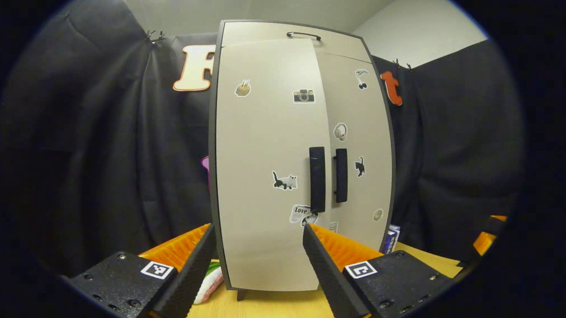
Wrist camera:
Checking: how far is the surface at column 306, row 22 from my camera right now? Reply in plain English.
Estimated at 55.1 in.
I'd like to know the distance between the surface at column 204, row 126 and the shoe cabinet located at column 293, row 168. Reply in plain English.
Best guess: 19.2 in.
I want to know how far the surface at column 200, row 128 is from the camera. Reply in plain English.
I'd say 26.5 in.
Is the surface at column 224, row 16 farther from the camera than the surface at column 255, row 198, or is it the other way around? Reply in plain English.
The surface at column 224, row 16 is farther.
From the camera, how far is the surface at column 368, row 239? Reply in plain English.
18.3 in.
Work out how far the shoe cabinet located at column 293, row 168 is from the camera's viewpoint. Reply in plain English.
That's 15.1 in.
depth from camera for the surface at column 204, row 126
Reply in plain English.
26.6 in from the camera.
